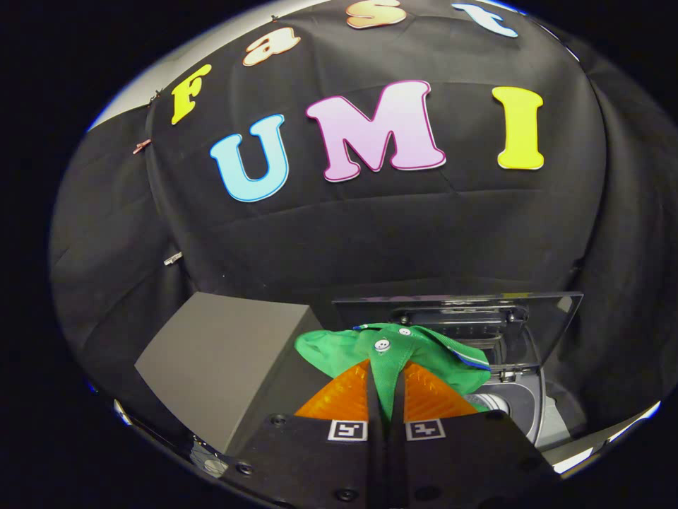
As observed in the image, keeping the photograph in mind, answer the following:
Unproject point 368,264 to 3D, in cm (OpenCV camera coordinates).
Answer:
(10.0, 3.7, 79.0)

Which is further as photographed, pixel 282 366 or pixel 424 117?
pixel 424 117

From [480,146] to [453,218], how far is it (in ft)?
0.866

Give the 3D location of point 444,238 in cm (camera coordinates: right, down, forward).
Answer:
(32.4, -6.0, 66.2)

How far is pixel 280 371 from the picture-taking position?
286 mm

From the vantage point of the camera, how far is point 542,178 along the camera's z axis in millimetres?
452

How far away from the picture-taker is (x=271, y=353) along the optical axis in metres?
0.293

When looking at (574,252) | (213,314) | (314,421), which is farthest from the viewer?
(574,252)

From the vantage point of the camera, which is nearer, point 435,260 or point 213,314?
point 213,314

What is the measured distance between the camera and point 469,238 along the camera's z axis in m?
0.636

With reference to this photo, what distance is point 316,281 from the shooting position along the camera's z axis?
2.950 feet

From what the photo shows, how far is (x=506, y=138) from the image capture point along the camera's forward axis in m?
0.439

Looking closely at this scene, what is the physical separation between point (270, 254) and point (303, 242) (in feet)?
0.562

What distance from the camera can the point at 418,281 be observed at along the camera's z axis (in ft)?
2.530

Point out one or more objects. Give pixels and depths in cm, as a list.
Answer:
- green shirt (389,353): 12.6 cm
- grey box (227,360): 29.6 cm
- open washing machine (520,403): 25.4 cm

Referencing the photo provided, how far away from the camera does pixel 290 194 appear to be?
2.396 ft

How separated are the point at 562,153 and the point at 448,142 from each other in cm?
38.8

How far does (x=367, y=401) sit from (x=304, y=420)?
34 millimetres
